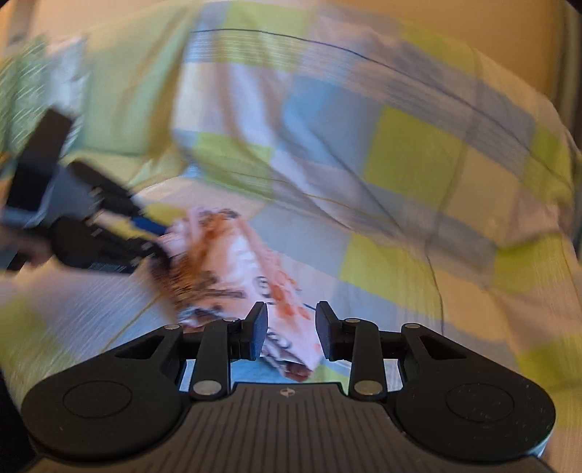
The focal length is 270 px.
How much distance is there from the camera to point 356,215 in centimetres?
49.4

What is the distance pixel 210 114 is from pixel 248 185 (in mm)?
160

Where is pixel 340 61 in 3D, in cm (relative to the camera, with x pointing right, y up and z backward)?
(8.3, 31.4, -38.0)

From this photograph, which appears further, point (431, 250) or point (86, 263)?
point (431, 250)

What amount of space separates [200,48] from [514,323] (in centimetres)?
75.9

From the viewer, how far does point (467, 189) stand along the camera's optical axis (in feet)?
1.39

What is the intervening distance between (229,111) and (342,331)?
0.47m

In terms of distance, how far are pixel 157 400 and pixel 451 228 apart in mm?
541

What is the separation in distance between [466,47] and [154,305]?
0.69 metres

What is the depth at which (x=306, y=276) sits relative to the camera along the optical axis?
0.34m

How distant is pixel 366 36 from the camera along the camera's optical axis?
0.36 metres

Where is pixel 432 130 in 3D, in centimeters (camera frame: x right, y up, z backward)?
(24.8, 20.5, -40.2)

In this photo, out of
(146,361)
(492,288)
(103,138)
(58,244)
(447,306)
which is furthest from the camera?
(103,138)

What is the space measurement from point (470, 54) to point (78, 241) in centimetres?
66.3

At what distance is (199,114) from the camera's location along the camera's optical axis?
0.47 m

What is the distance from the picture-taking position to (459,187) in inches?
16.82

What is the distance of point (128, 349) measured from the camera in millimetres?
69

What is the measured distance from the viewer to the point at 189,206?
1.359 feet

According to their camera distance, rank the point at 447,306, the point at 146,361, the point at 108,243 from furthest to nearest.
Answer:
the point at 447,306, the point at 108,243, the point at 146,361

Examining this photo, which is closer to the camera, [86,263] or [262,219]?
[86,263]

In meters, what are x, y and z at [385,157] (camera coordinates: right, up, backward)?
(0.165, 0.157, -0.439)

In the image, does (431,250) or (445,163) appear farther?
(431,250)

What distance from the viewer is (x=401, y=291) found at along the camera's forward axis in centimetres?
36.3
